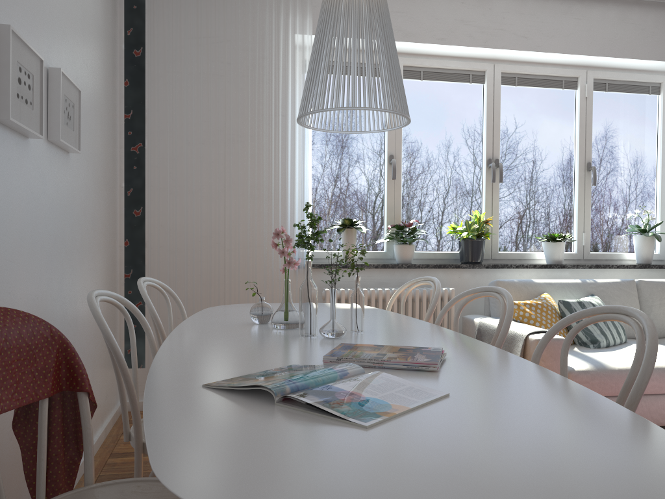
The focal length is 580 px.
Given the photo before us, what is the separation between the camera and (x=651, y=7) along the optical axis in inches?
167

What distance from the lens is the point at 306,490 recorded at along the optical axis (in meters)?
0.66

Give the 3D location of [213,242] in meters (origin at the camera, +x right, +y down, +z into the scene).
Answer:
(-0.75, -0.11, 3.64)

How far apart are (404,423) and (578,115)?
4.15 metres

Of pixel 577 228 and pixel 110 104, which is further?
pixel 577 228

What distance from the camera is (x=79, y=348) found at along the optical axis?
264 cm

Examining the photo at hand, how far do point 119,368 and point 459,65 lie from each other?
353cm

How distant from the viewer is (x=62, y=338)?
131cm

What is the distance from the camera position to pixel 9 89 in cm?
166

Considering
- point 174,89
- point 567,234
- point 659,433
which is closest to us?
point 659,433

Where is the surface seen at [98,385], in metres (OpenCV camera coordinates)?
(-1.23, 0.66, 3.03)

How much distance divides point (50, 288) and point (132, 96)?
1.84 meters

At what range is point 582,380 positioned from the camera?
2952mm

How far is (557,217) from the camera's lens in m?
4.44

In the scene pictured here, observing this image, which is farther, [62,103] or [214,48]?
[214,48]

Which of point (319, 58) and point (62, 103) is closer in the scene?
point (319, 58)

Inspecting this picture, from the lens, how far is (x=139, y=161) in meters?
3.64

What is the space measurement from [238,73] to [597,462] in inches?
133

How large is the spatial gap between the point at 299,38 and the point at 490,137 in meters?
1.59

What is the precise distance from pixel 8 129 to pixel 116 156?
1.78m

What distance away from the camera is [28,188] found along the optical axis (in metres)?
1.95

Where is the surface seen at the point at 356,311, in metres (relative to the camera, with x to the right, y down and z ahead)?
(0.08, 0.17, 1.87)

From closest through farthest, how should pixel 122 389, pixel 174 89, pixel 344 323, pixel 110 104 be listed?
pixel 122 389
pixel 344 323
pixel 110 104
pixel 174 89
